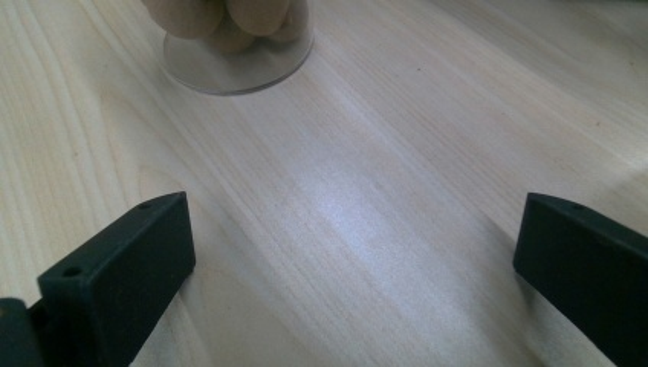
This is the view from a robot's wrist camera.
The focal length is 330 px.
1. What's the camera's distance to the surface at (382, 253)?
~12.7 centimetres
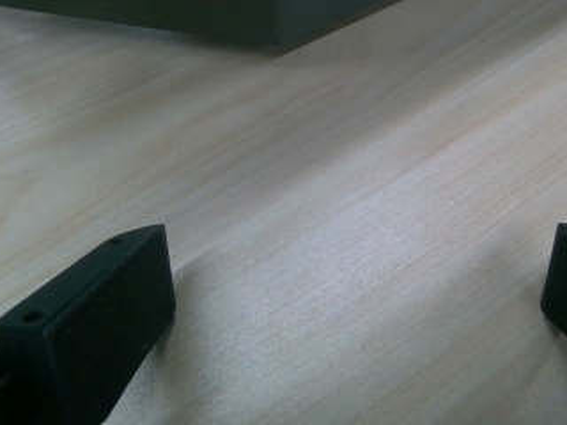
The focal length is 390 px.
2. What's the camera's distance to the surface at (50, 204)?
~15.9 centimetres
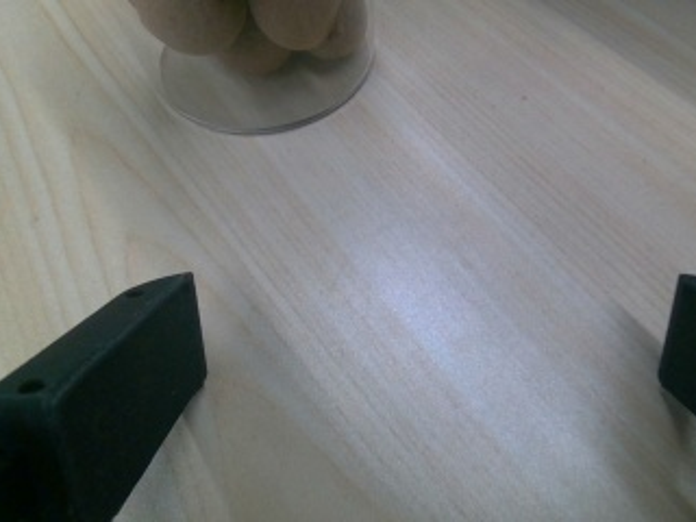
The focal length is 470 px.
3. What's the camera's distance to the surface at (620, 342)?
~12.4 centimetres
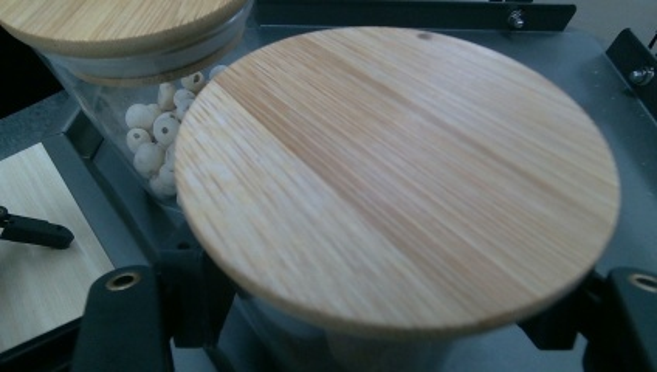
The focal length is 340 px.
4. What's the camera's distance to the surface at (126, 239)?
~12.6 centimetres
